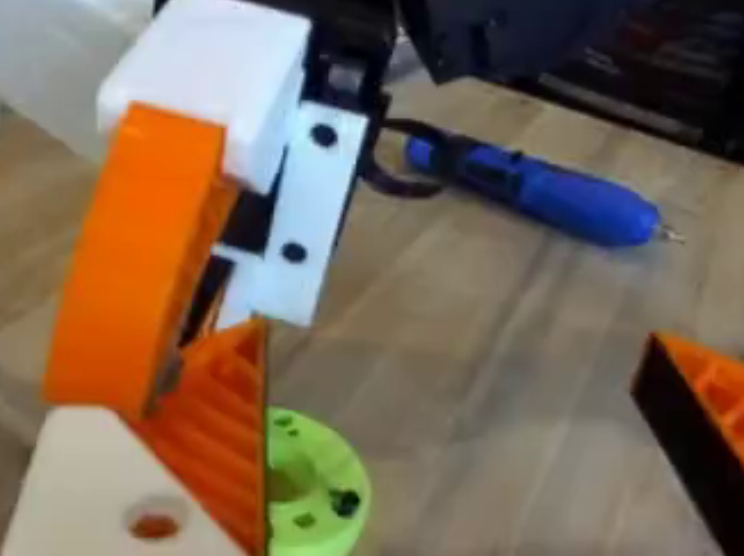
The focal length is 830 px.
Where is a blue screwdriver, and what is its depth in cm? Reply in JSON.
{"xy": [587, 206], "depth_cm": 64.5}
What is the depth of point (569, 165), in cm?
78.7
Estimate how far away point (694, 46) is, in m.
1.560
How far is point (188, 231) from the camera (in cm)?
14.0
